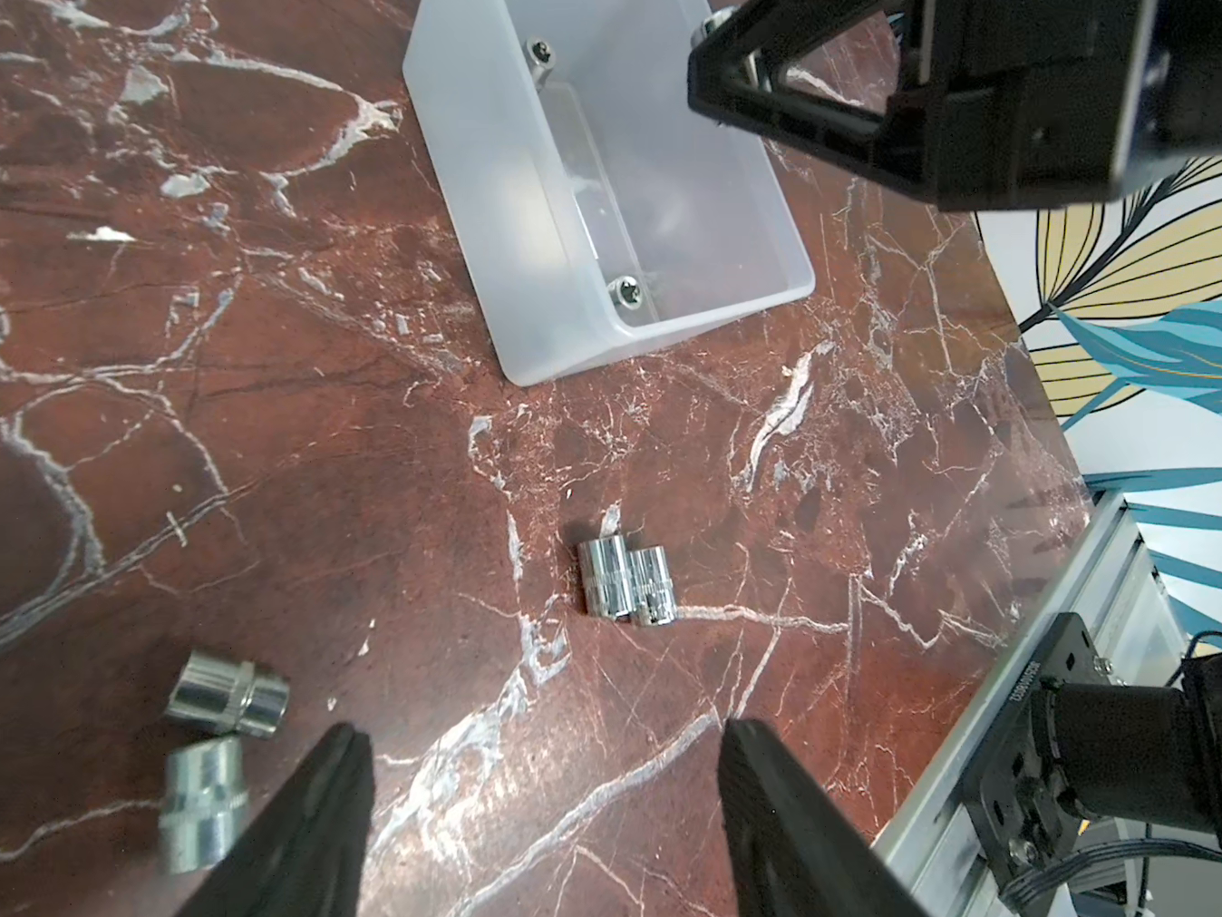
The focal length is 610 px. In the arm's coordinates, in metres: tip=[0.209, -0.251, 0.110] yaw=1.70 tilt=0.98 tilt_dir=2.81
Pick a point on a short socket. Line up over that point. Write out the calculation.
Short socket: at (604, 559)
Where the gripper would land: (348, 703)
Offset right in the image ≈ 0.081 m
Offset up in the image ≈ 0.042 m
Image right, in the arm's axes = (cos(yaw), sin(yaw)) = (cos(1.70), sin(1.70)) = (-0.129, 0.992)
Image up, in the arm's axes = (-sin(yaw), cos(yaw)) = (-0.992, -0.129)
Move = offset right × image right + offset up × image up = 0.081 × (-0.129, 0.992) + 0.042 × (-0.992, -0.129) = (-0.052, 0.075) m
New position = tip + move = (0.209, -0.251) + (-0.052, 0.075) = (0.157, -0.176) m
Length of the move = √((-0.052)² + 0.075²) = 0.091 m
Already lined up (within 0.02 m)? 0.091 ≥ 0.02, so no
